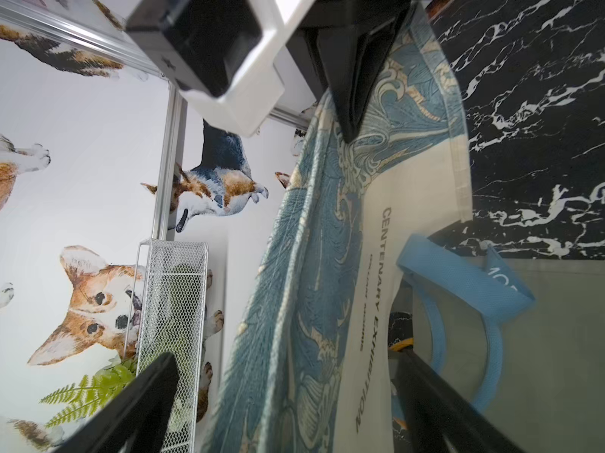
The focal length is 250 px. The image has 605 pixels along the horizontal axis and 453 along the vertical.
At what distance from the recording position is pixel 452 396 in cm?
7.6

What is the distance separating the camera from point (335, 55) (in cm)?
13.1

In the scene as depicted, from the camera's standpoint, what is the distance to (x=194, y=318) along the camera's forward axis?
470 mm

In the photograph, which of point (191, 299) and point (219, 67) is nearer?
point (219, 67)

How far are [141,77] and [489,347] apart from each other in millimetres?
865

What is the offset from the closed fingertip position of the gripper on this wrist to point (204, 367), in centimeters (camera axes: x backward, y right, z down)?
(-47.9, -22.1, 25.4)

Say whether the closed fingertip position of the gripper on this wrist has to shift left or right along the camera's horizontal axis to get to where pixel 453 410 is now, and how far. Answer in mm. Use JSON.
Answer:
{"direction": "right", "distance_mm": 46}

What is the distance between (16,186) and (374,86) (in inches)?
26.20

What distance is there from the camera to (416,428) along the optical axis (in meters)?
0.09

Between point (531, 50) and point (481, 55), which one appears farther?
point (481, 55)

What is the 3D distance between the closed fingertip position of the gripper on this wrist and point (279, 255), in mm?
42

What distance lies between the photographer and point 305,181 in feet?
0.45

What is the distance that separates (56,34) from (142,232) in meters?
0.45

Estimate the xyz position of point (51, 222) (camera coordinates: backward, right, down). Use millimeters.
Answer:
(-477, -500, -6)

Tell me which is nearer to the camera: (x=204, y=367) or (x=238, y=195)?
(x=204, y=367)

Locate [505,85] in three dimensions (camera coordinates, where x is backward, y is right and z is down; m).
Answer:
(-0.396, 0.305, -0.199)

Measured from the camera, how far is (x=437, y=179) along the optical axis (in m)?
0.24

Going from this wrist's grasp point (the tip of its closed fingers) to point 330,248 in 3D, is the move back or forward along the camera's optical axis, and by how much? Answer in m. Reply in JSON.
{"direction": "forward", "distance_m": 0.061}

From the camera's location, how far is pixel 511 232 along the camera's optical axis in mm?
371

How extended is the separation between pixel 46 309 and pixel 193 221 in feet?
1.02

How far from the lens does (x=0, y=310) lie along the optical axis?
419mm

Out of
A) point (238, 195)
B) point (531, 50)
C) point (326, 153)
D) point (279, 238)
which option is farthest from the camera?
point (238, 195)

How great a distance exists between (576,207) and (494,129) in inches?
5.77

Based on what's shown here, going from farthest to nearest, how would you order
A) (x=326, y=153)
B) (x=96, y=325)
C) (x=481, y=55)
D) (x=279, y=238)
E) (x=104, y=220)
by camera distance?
(x=104, y=220) → (x=96, y=325) → (x=481, y=55) → (x=326, y=153) → (x=279, y=238)

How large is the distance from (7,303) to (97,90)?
449 mm

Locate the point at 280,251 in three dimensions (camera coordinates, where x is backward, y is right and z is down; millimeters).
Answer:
(-118, -11, 11)

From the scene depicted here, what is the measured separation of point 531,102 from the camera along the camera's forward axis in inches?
14.53
